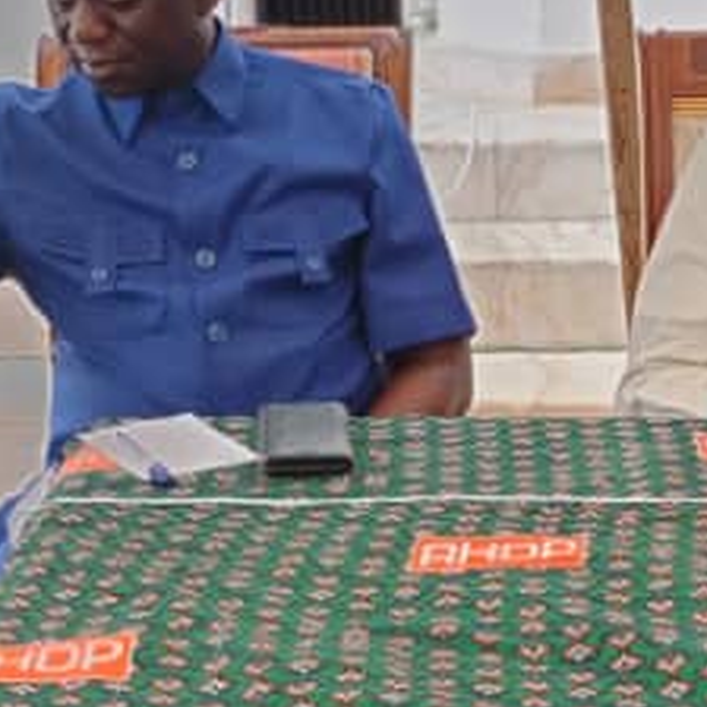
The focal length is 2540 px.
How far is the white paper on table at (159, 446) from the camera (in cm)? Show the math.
Endpoints: (97, 456), (249, 445)
Actual size ≈ 13.0 cm
Apparent size = √((249 − 97)² + (456 − 445)²) = 152 px
Depth = focal length × actual size / apparent size = 2540 × 13.0 / 152 = 217.2 cm
